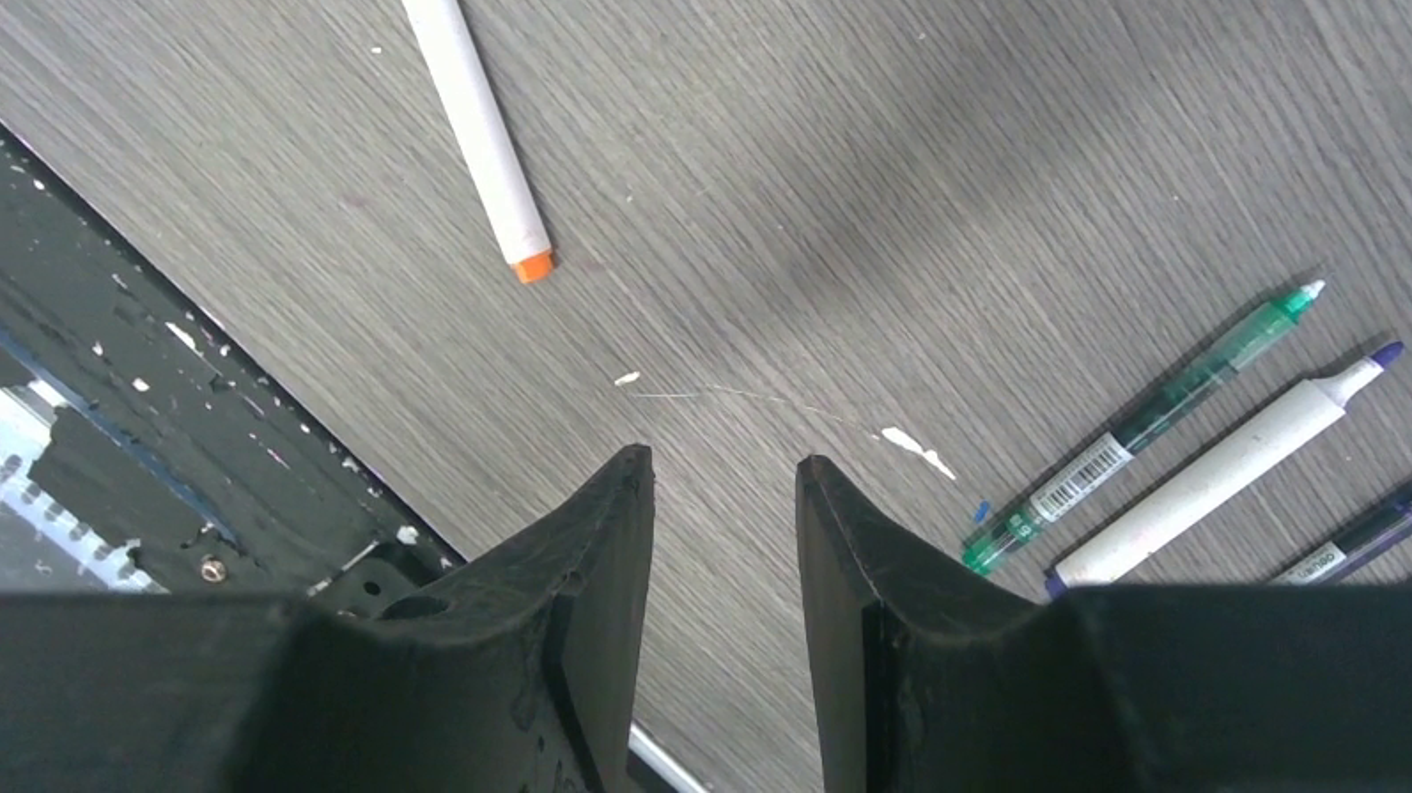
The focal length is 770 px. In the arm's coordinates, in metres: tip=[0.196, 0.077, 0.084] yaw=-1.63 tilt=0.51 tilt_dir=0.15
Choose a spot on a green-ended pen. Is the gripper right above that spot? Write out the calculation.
Green-ended pen: at (1019, 523)
Going straight down, the gripper lands at: (756, 342)
Gap right in the image ≈ 0.078 m
Gap up in the image ≈ -0.050 m
Image right, in the arm's axes = (cos(yaw), sin(yaw)) = (cos(-1.63), sin(-1.63)) = (-0.059, -0.998)
Image up, in the arm's axes = (-sin(yaw), cos(yaw)) = (0.998, -0.059)
Move = gap right × image right + gap up × image up = 0.078 × (-0.059, -0.998) + (-0.050) × (0.998, -0.059) = (-0.055, -0.075) m
New position = tip + move = (0.196, 0.077) + (-0.055, -0.075) = (0.141, 0.002) m
Length of the move = √((-0.055)² + (-0.075)²) = 0.093 m
Lined up (within 0.02 m)? 0.093 ≥ 0.02, so no
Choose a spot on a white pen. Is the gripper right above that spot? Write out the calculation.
White pen: at (1306, 408)
Going straight down, the gripper lands at: (756, 342)
Gap right in the image ≈ 0.145 m
Gap up in the image ≈ -0.008 m
Image right, in the arm's axes = (cos(yaw), sin(yaw)) = (cos(-1.63), sin(-1.63)) = (-0.059, -0.998)
Image up, in the arm's axes = (-sin(yaw), cos(yaw)) = (0.998, -0.059)
Move = gap right × image right + gap up × image up = 0.145 × (-0.059, -0.998) + (-0.008) × (0.998, -0.059) = (-0.017, -0.144) m
New position = tip + move = (0.196, 0.077) + (-0.017, -0.144) = (0.179, -0.067) m
Length of the move = √((-0.017)² + (-0.144)²) = 0.145 m
Lined up (within 0.02 m)? 0.145 ≥ 0.02, so no
